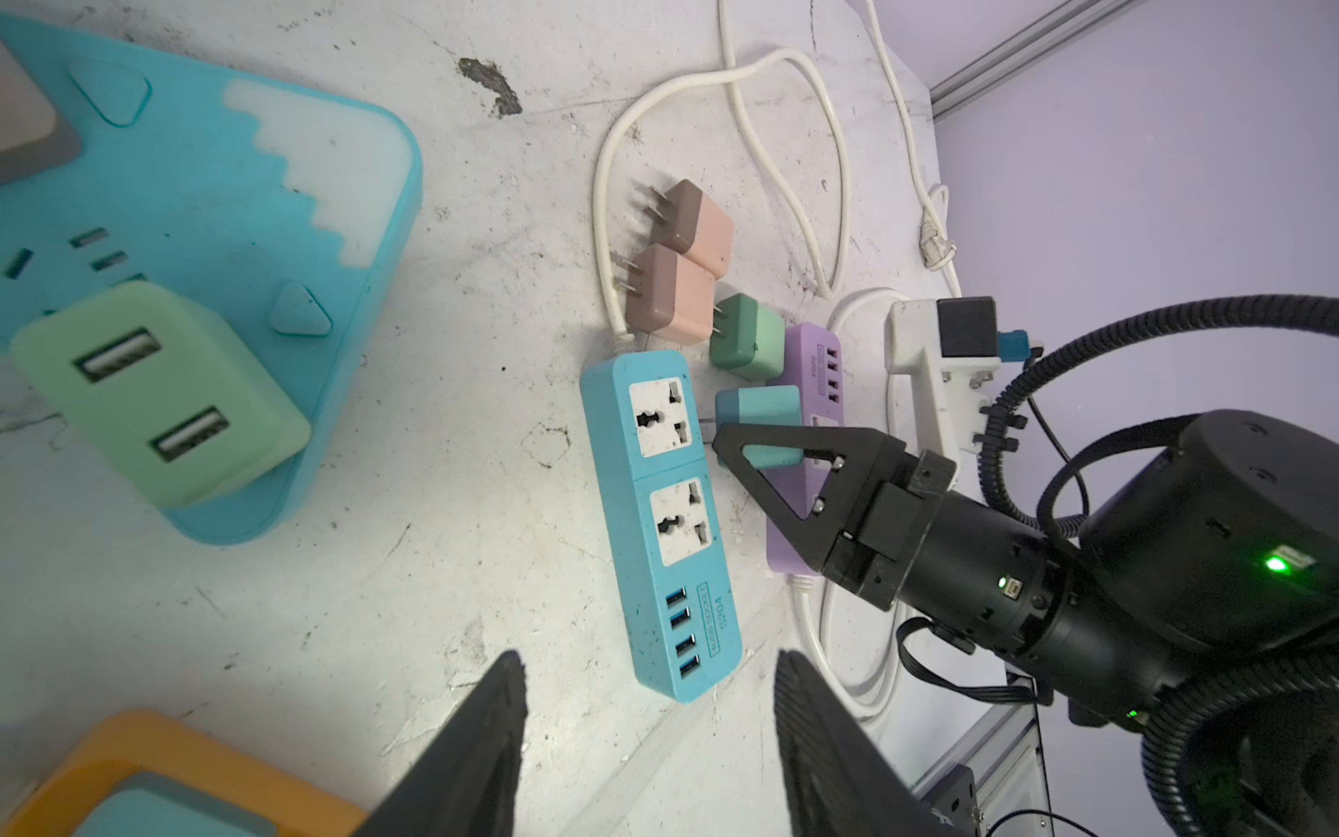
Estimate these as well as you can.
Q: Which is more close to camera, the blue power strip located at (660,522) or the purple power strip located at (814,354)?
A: blue power strip
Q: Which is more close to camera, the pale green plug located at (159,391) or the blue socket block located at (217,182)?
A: pale green plug
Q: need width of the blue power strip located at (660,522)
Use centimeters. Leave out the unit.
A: 5.6
